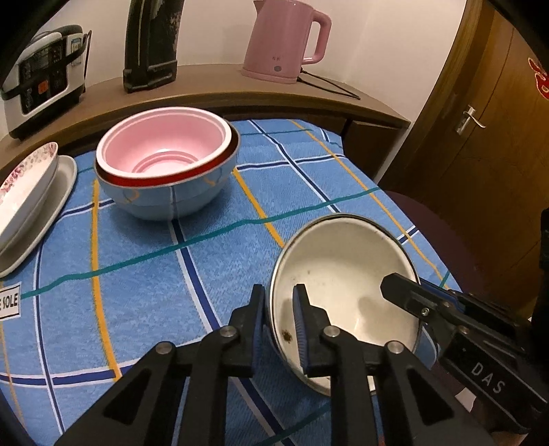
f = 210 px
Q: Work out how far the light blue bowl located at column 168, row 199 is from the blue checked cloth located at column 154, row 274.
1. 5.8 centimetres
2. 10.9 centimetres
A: 1. 5.8 centimetres
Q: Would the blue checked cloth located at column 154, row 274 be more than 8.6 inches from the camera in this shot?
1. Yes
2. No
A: 2. No
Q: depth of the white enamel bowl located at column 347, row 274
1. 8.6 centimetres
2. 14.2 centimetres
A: 2. 14.2 centimetres
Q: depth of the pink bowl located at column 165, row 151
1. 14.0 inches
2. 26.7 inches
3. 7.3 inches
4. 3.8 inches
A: 3. 7.3 inches
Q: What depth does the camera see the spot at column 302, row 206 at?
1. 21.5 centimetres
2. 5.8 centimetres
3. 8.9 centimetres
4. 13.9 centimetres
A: 1. 21.5 centimetres
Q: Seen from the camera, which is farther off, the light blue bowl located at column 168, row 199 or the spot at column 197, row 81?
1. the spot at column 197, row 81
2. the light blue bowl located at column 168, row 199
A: 1. the spot at column 197, row 81
